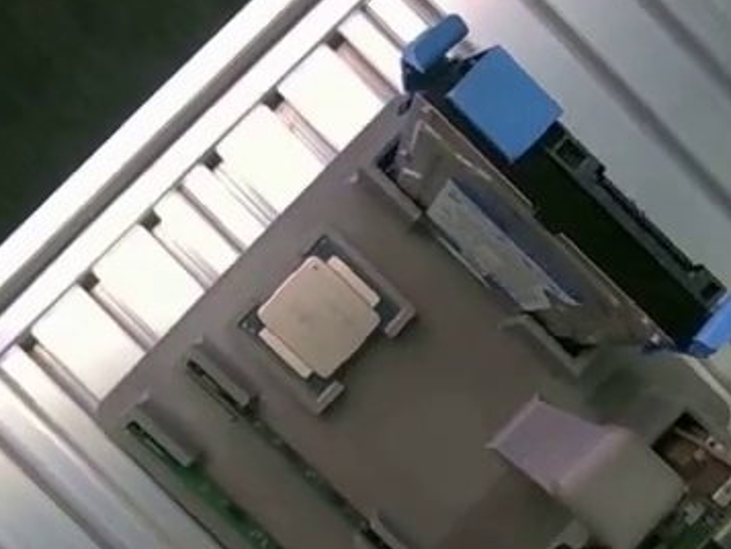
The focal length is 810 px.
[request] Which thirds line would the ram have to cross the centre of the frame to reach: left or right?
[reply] right
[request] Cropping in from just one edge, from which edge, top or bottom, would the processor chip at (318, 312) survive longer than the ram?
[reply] bottom
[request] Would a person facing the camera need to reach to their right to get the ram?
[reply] yes
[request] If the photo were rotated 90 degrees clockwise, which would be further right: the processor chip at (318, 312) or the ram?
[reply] the processor chip
